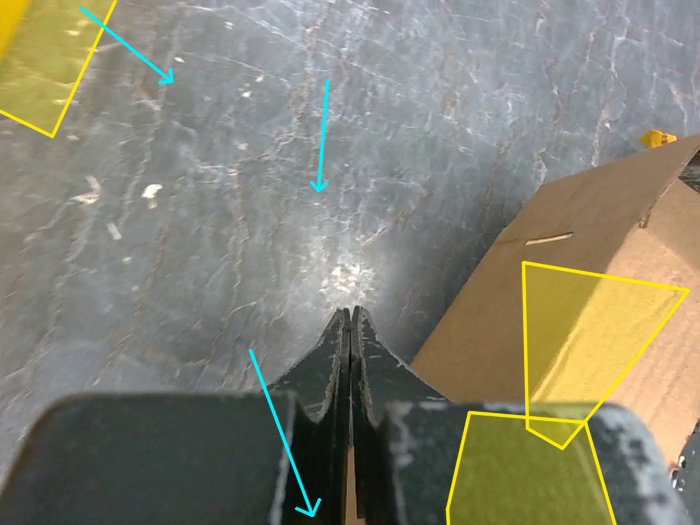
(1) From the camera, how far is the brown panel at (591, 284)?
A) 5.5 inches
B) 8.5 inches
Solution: A
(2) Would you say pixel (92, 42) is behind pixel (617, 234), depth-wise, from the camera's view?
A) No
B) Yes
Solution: B
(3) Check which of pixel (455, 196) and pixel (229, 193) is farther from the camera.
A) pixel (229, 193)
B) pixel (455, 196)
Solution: B
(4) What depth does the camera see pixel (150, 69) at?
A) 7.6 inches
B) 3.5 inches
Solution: A
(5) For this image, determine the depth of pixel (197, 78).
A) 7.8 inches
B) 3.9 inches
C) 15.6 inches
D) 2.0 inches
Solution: A
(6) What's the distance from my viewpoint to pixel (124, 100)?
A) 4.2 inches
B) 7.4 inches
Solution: B
